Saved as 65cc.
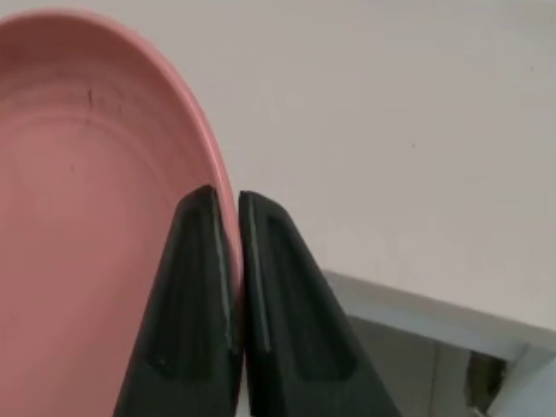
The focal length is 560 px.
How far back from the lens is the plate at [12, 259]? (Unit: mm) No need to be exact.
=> 157 millimeters
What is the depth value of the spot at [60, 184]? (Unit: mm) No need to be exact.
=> 153 millimeters
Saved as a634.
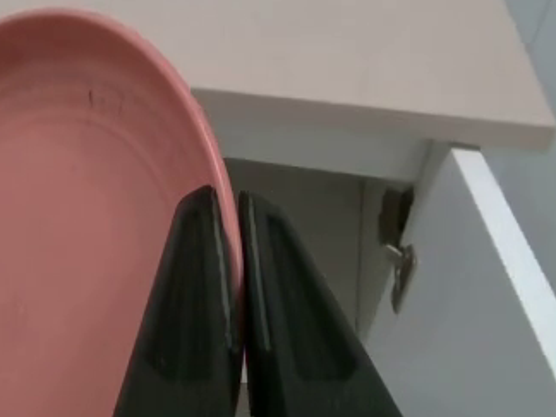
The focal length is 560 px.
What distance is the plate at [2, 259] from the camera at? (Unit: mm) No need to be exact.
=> 159 millimeters
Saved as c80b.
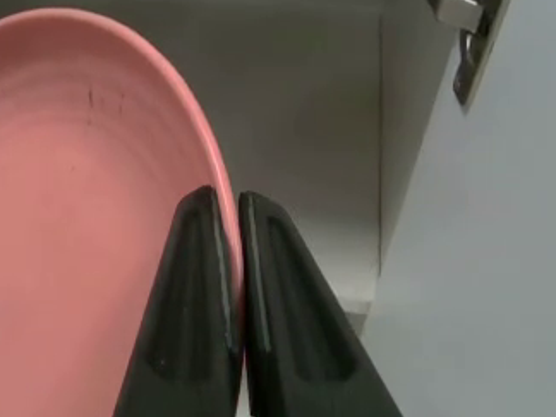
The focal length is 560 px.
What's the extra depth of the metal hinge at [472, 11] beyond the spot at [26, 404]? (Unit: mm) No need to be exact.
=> 99 millimeters
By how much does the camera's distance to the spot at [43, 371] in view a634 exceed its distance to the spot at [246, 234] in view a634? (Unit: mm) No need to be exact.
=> 38 millimeters
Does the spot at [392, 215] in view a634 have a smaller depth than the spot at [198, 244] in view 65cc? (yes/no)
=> No
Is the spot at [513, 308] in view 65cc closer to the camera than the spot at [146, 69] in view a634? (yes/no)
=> No
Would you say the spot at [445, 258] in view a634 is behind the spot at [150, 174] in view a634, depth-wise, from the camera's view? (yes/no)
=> Yes
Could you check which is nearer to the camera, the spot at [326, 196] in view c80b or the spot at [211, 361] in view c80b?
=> The spot at [211, 361] in view c80b
